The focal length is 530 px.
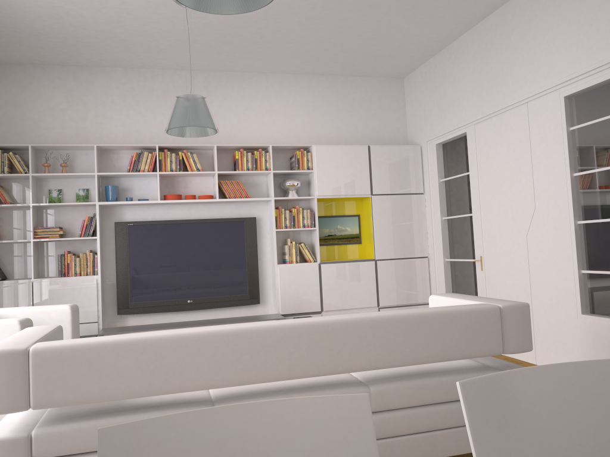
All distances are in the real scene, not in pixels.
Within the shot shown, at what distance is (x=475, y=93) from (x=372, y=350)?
406cm

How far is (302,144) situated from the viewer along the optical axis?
6.94 meters

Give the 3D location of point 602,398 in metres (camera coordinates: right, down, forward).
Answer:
(0.63, 0.38, 1.12)

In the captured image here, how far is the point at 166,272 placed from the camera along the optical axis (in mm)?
6226

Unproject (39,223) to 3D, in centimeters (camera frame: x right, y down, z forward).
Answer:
(-301, 7, 598)

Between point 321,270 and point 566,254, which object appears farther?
point 321,270

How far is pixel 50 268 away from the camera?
19.6 feet

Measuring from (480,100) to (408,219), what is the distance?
5.97ft

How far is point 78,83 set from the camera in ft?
20.6

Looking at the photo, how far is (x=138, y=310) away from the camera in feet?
20.1

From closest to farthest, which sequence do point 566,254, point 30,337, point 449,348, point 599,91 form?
1. point 30,337
2. point 449,348
3. point 599,91
4. point 566,254

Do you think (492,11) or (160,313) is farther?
(160,313)

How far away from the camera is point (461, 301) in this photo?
10.3ft

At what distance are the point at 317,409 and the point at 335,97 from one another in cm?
646

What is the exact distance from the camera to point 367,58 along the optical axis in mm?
6530

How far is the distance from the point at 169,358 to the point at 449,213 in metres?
5.10

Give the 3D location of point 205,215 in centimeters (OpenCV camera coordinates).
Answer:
(-121, -3, 647)

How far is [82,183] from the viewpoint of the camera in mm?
6131

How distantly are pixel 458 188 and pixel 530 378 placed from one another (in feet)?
19.7

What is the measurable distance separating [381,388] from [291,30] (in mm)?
4146

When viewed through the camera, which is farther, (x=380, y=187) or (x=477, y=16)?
(x=380, y=187)

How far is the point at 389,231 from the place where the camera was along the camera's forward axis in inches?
266

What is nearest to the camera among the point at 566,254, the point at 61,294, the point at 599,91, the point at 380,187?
the point at 599,91
